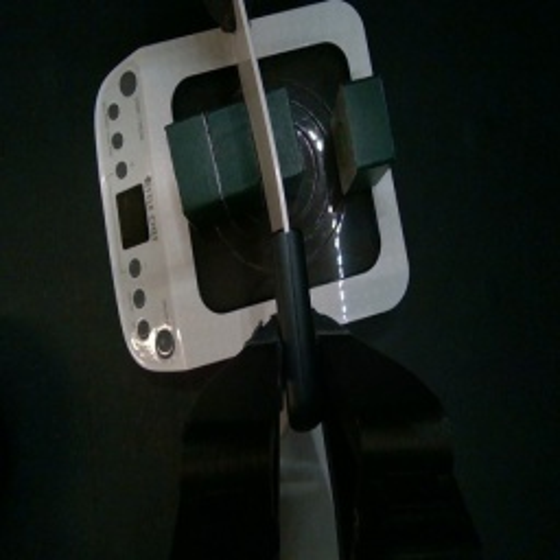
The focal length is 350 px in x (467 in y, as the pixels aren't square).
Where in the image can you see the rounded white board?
(136, 197)

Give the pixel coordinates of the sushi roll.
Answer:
[215, 158]

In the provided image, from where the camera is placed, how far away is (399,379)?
0.09 metres

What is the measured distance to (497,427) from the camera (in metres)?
0.18

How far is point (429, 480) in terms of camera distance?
72mm

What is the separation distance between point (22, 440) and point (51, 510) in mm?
30

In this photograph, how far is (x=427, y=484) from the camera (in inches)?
2.84

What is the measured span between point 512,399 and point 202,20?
228 millimetres

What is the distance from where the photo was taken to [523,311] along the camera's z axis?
18.5cm

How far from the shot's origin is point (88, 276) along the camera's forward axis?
17.7 centimetres

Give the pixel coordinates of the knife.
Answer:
[276, 208]

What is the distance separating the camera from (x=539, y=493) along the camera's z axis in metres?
0.18

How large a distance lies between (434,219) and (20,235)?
0.22 meters

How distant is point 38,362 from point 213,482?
0.15 metres

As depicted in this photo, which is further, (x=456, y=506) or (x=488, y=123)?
(x=488, y=123)

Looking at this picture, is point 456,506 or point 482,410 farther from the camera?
point 482,410

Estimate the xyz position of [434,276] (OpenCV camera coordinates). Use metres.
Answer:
(0.083, -0.005, 0.184)

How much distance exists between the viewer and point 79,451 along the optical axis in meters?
0.17

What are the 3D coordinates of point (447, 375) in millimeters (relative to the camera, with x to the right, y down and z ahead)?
(88, 35, 181)
